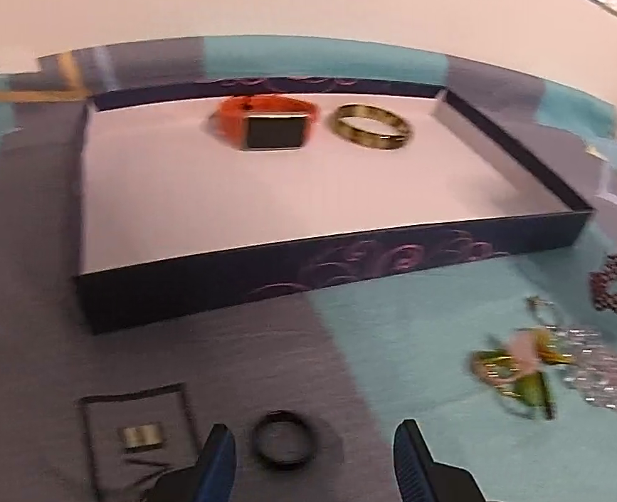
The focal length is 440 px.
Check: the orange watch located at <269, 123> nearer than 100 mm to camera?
No
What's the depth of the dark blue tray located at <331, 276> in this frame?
Approx. 19.1 cm
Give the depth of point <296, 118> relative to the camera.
Approx. 27.0 cm
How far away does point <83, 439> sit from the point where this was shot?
Approx. 12.4 cm
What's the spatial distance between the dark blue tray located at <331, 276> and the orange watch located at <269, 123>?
Approx. 12.4 cm
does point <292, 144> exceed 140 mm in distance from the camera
Yes
